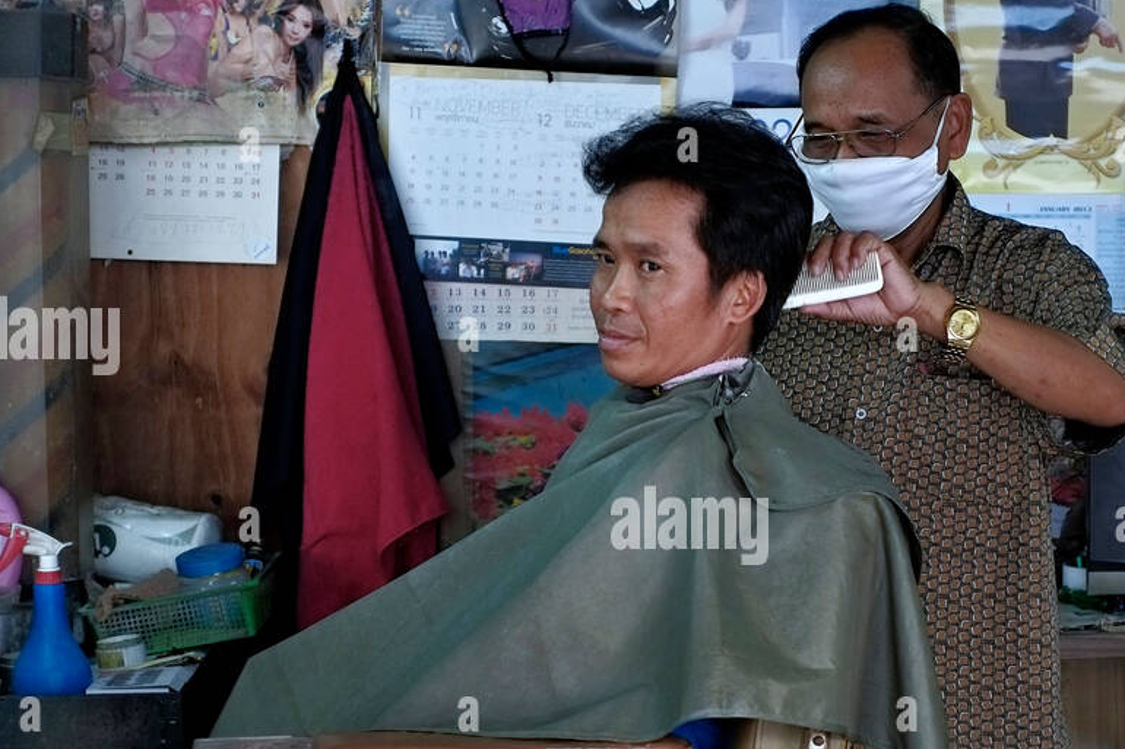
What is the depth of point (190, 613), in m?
2.873
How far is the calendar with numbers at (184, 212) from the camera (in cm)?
314.8
